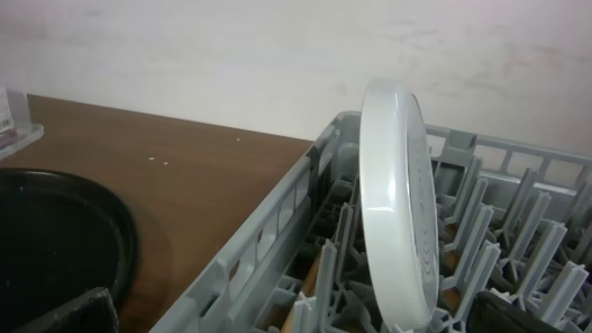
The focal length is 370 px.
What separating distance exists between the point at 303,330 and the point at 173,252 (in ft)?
0.668

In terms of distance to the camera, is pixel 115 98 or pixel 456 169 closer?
pixel 456 169

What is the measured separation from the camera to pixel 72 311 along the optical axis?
7.5 centimetres

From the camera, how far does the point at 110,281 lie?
31.6cm

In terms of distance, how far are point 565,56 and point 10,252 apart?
71.2 centimetres

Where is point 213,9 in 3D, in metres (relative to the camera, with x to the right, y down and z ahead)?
(-0.134, -0.255, 0.595)

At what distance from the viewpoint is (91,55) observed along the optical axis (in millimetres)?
680

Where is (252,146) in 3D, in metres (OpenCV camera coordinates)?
(-0.073, -0.032, 0.604)

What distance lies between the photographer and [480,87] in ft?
1.828

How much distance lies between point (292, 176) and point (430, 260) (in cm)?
12.9

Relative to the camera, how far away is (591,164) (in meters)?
0.411

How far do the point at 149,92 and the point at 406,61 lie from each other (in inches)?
18.16

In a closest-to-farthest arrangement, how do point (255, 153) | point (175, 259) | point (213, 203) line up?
point (175, 259) < point (213, 203) < point (255, 153)

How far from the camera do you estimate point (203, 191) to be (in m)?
0.471

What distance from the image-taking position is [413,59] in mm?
561

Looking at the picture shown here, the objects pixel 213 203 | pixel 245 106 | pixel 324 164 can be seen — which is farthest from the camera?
pixel 245 106

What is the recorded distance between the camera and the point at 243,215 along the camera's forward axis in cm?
43.0

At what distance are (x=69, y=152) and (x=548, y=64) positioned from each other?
2.330ft

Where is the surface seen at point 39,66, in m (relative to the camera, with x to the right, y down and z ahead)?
(-0.514, -0.200, 0.717)

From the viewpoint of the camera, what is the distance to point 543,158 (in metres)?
0.429

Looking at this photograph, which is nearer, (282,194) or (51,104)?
(282,194)

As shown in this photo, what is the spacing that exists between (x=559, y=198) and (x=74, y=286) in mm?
519

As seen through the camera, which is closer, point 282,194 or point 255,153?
point 282,194
